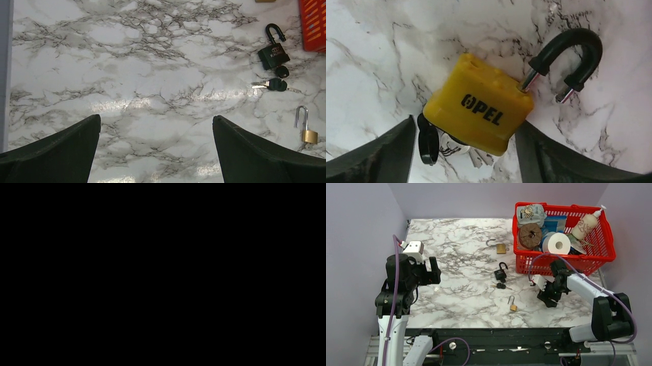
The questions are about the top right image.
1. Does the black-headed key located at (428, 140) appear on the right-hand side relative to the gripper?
No
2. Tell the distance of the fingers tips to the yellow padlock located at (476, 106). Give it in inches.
Around 1.2 inches
